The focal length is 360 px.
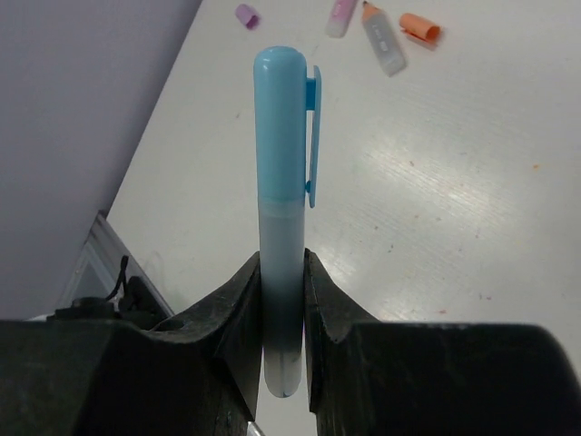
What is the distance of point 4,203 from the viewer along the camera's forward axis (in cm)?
60.4

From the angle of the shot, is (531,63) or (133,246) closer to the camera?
(531,63)

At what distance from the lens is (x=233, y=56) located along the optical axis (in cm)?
55.3

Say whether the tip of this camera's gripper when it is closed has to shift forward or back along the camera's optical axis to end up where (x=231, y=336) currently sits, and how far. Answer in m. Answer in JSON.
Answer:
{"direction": "back", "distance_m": 0.084}

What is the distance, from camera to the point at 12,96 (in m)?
0.54

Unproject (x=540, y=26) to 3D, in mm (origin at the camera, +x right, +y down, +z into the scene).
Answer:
(218, -170, 317)

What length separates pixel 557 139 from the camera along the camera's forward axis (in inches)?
11.70

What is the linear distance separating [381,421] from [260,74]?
83 mm

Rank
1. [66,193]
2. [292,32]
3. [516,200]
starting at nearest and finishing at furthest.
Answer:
[516,200]
[292,32]
[66,193]

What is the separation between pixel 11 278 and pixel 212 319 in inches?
31.53

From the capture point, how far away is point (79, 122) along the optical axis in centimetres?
62.0

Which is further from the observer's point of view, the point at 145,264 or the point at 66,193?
the point at 66,193

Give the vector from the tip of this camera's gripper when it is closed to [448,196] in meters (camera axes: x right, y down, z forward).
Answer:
(0.150, -0.037, 0.193)

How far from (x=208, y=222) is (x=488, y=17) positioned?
425 mm

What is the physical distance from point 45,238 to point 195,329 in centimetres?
76.7

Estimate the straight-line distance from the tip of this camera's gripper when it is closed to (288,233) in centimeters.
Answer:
4.6

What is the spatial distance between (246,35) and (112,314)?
0.45 metres

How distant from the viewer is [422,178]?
35.9 centimetres

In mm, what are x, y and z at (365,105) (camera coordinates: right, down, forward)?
(78, -126, 408)

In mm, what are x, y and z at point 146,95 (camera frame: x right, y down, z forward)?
(-289, -230, 678)

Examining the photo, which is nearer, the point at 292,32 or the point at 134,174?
the point at 292,32

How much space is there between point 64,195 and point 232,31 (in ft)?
1.43

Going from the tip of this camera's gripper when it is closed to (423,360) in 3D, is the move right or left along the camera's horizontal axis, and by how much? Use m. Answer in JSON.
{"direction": "right", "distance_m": 0.016}

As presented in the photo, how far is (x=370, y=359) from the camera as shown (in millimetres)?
31

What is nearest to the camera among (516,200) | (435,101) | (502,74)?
(516,200)

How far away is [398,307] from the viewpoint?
13.97 inches

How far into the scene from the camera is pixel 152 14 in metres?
0.62
